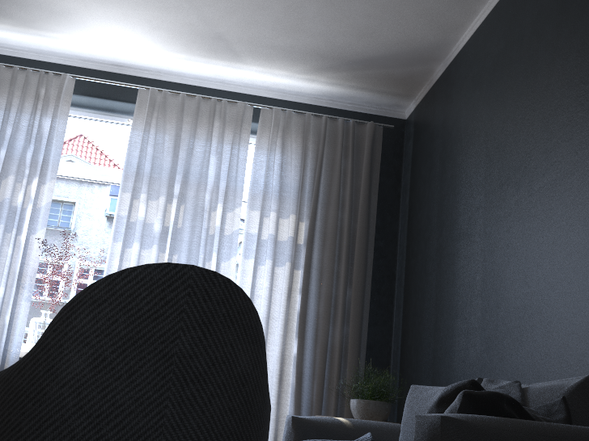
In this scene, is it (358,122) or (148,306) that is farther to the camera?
(358,122)

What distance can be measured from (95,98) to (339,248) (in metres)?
2.11

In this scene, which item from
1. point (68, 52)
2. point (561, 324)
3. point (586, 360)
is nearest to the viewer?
point (586, 360)

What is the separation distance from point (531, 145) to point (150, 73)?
3.08 meters

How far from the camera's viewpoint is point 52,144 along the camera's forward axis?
195 inches

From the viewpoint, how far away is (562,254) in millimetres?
2944

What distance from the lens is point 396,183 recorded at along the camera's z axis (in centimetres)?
550

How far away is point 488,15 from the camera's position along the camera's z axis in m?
4.18

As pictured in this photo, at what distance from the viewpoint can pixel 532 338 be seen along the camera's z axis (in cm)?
310

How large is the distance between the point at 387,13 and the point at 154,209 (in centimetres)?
202

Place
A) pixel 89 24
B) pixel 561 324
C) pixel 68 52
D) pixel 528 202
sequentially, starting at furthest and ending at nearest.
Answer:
1. pixel 68 52
2. pixel 89 24
3. pixel 528 202
4. pixel 561 324

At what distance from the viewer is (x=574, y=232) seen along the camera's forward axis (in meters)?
2.88

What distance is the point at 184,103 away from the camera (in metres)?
5.20

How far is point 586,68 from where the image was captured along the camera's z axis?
9.73ft

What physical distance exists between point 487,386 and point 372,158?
111 inches

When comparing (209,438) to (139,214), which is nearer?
(209,438)

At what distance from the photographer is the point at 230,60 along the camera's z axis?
16.8 feet

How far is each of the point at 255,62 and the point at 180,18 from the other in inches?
26.7

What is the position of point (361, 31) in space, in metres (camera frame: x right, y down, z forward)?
(0.43, -1.21, 4.60)

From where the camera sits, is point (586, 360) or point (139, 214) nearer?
point (586, 360)

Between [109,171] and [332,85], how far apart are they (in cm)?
178

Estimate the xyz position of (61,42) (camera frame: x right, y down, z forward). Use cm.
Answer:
(-166, -127, 512)

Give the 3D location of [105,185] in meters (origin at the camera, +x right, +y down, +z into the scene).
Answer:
(-1.41, -0.26, 5.35)
